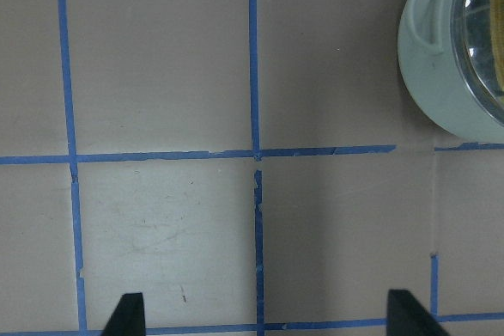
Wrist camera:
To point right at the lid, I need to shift two hundred twenty-five millimetres right and one hundred sixty-three millimetres up.
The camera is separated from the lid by three hundred eighty millimetres.
